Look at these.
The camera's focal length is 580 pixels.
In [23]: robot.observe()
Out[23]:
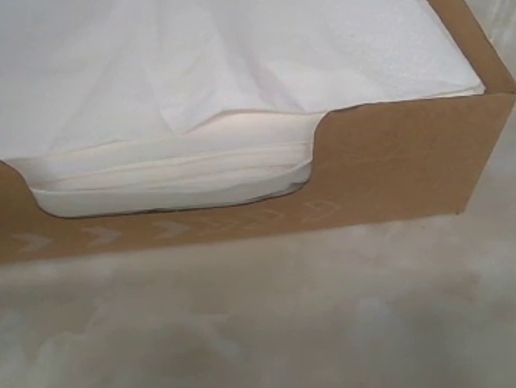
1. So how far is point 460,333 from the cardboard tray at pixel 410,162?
5.5 cm.
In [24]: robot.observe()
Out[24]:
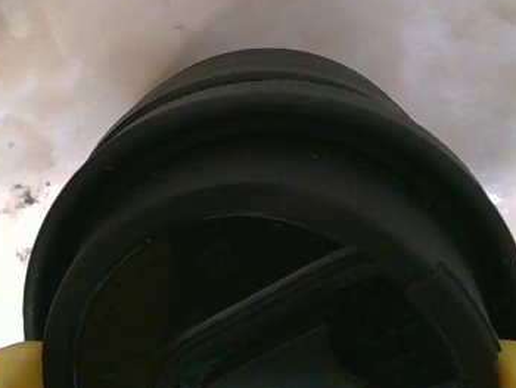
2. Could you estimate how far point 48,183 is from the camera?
15.6 cm.
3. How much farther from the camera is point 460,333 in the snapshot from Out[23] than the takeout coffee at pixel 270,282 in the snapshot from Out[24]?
9.6 cm.
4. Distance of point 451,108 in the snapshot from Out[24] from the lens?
14.4 cm.
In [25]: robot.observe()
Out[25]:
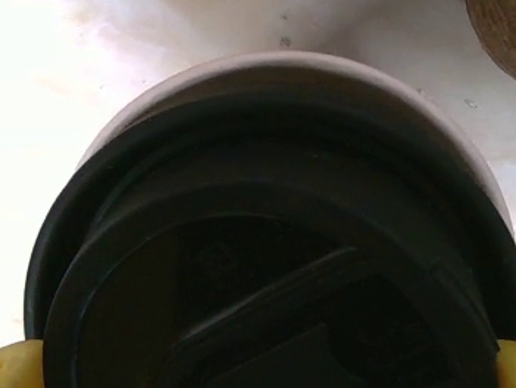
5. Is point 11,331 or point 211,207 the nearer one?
Point 211,207.
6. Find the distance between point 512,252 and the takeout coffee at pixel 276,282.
4.0 cm.
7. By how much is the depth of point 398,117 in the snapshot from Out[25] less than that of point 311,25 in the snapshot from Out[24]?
5.2 cm.
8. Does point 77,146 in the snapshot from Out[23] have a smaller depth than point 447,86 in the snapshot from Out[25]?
Yes.
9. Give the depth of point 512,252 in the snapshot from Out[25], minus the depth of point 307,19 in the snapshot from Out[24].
-4.6 cm.
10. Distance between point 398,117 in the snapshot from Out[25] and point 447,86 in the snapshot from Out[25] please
12.3 cm.
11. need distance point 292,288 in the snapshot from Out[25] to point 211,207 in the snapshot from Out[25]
1.6 cm.
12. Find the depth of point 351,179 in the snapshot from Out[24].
8.2 cm.
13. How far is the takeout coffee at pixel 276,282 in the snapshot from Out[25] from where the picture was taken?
8.3 cm.
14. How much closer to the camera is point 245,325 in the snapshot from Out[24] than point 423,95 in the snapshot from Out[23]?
9.6 cm.
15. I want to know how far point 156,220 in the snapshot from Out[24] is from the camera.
8.0 cm.
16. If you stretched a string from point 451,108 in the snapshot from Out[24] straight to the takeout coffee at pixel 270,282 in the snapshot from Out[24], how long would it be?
8.4 cm.
